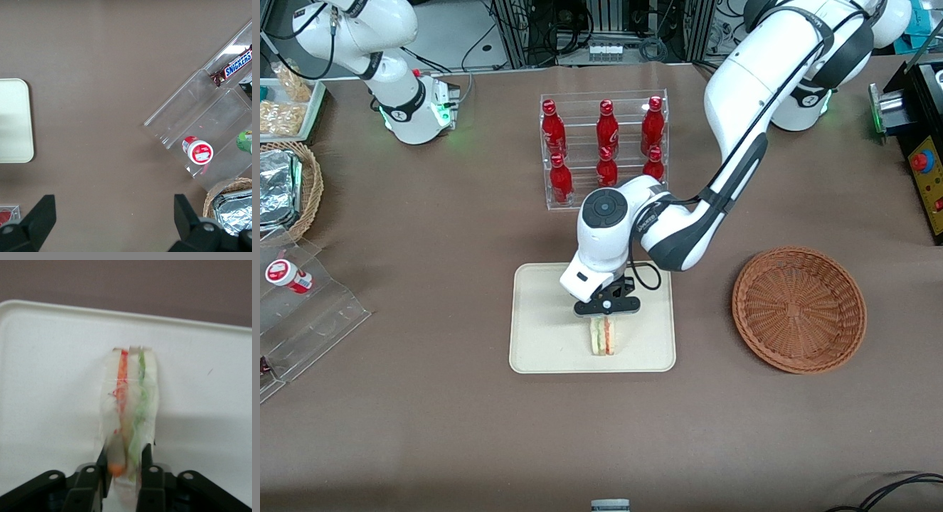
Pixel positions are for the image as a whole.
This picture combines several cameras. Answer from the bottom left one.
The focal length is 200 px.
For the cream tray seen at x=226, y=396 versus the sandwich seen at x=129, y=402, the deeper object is the cream tray.
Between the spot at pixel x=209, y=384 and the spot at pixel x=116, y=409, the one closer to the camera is the spot at pixel x=116, y=409.
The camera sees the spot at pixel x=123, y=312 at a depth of 246 millimeters.
